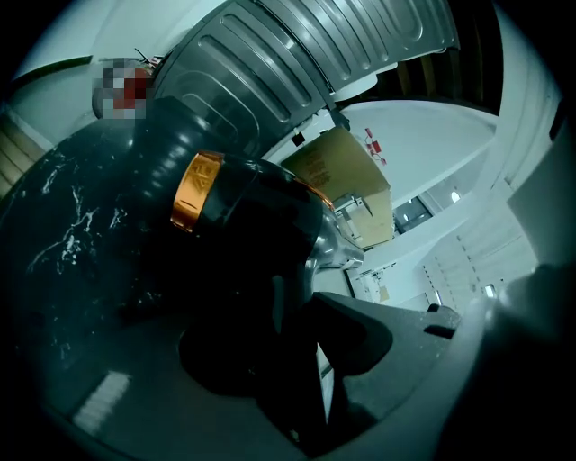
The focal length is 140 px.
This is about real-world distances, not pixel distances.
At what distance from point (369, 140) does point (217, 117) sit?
28.18 inches

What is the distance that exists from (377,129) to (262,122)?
4.855 feet

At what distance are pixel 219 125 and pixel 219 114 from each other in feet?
0.132

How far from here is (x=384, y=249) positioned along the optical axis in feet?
4.595

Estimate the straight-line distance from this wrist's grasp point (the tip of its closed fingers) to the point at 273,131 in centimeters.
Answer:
54.9

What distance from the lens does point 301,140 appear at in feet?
3.423

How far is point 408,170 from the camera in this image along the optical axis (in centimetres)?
82.5

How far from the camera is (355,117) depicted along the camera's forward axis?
1419mm

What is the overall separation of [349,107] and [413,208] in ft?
14.462

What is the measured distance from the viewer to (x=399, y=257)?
1280mm

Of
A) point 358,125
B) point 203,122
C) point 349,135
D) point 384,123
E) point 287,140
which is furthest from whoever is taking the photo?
point 358,125

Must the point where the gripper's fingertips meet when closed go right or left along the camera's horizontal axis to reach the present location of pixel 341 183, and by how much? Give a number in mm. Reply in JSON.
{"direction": "right", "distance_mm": 203}

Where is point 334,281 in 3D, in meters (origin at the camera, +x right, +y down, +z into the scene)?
(0.184, 0.213, 0.506)

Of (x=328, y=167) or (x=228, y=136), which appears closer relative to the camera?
(x=228, y=136)

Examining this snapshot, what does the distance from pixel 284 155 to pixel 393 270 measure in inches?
174.33

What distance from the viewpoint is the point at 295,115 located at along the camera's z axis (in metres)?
0.414

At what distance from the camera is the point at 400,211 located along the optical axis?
415.4 cm

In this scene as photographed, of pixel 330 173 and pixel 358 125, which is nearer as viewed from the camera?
pixel 330 173

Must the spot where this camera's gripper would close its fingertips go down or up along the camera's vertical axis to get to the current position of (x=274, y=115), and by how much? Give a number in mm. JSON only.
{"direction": "up", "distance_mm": 459}

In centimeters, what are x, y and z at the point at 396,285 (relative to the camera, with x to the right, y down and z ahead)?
(321.5, 171.8, 322.8)

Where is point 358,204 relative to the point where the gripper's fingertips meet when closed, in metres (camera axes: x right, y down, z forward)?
(0.210, -0.126, 0.280)

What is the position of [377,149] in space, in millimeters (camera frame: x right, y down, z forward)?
(457, -401, 564)

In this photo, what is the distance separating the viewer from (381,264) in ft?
4.492

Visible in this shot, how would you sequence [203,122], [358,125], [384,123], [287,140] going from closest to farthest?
[203,122] → [287,140] → [384,123] → [358,125]

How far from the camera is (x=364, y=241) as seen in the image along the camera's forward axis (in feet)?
2.404

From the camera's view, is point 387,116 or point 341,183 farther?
point 387,116

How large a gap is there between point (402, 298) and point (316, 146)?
182.29 inches
